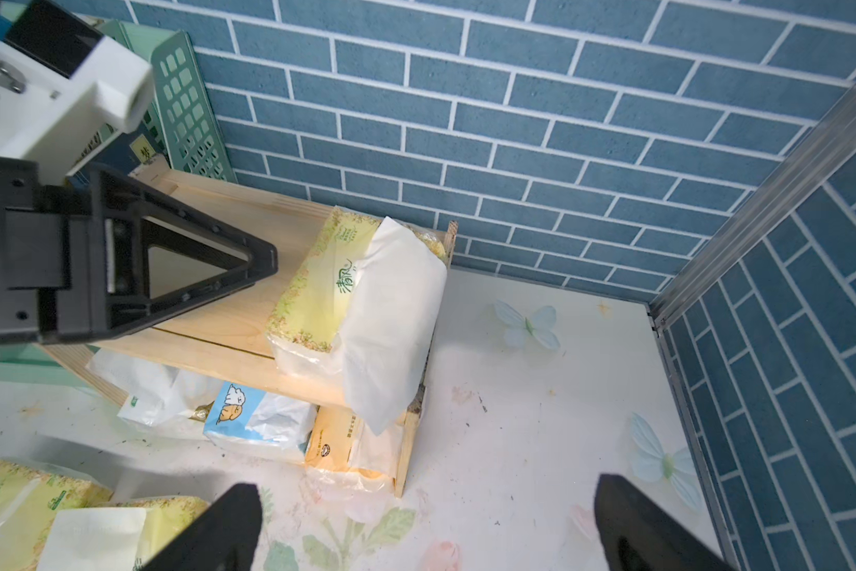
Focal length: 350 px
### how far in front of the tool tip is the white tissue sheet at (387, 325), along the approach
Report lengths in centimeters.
12.7 centimeters more.

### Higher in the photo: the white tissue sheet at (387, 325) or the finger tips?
In the photo, the white tissue sheet at (387, 325) appears higher than the finger tips.

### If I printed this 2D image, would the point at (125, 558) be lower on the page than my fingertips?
Yes.

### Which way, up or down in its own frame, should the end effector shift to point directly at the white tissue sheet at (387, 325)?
Move down.

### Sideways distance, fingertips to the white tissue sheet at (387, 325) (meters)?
Looks like 0.021 meters left.

